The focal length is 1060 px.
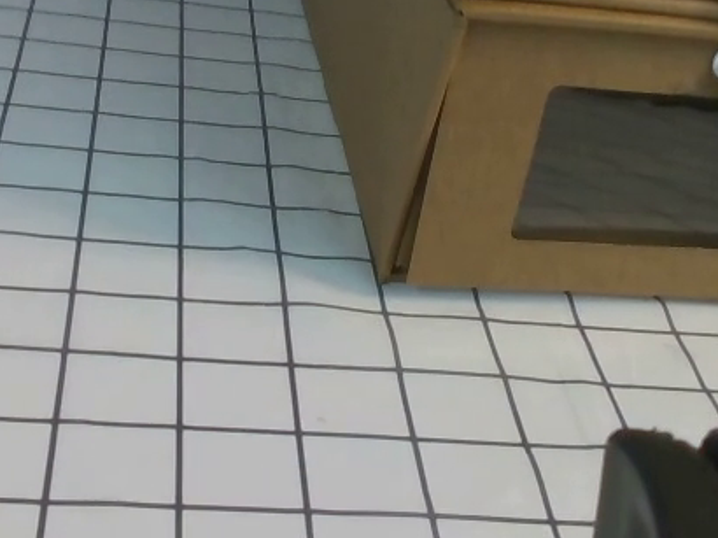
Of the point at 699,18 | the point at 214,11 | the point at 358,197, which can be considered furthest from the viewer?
the point at 214,11

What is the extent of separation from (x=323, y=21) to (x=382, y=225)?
202 mm

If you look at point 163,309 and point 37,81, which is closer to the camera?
point 163,309

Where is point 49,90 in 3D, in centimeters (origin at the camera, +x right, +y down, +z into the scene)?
(-17.2, -10.0, 58.4)

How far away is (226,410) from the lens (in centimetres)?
42.1

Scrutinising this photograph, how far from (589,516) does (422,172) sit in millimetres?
158

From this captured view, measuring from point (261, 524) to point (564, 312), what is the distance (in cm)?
20.2

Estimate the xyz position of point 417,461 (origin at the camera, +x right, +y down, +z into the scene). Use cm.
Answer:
(2.3, 7.6, 42.2)

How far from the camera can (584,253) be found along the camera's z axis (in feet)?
1.661

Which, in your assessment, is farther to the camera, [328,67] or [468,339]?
[328,67]

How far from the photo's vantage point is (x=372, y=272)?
512mm

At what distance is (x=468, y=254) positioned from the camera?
0.493 m

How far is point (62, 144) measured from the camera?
546 mm

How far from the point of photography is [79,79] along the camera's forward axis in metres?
0.600

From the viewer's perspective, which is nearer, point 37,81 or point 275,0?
point 37,81

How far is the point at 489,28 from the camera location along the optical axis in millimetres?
427

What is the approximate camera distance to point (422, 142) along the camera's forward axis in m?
0.458

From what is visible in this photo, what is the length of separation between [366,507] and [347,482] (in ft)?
0.042

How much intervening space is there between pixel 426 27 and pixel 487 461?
184mm

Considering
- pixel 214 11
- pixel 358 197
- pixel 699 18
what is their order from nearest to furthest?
1. pixel 699 18
2. pixel 358 197
3. pixel 214 11

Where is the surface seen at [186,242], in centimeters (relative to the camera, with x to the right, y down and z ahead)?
(-8.2, -1.3, 50.1)

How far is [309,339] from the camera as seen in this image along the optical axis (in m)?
0.465

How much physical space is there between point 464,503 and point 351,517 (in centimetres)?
4.7
